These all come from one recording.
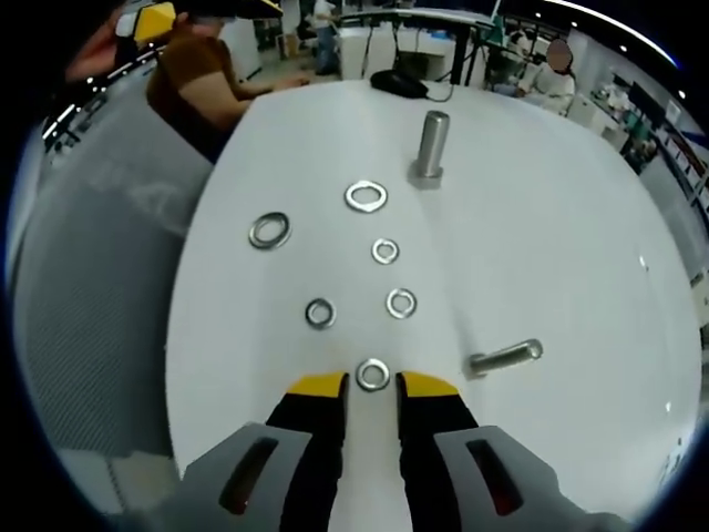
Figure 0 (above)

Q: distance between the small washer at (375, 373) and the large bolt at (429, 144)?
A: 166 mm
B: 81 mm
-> A
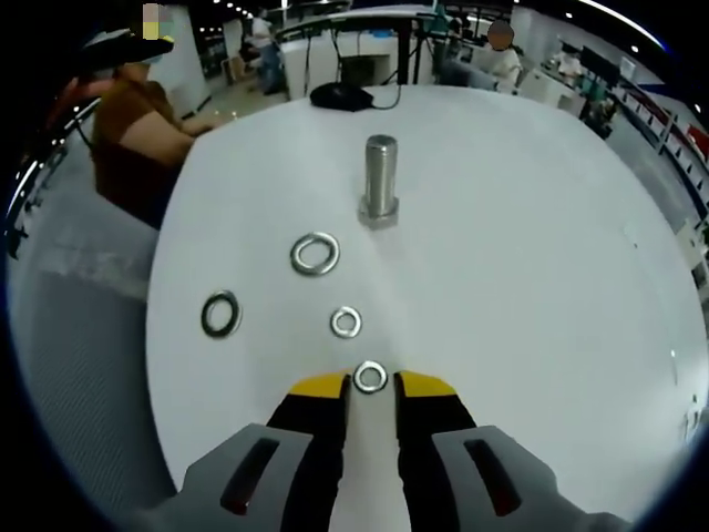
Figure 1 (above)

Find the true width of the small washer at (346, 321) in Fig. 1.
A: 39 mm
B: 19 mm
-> B
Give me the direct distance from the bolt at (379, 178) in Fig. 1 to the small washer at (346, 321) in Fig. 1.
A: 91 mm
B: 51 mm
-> A
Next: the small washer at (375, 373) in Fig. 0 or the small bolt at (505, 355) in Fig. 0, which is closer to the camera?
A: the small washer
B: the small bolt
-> B
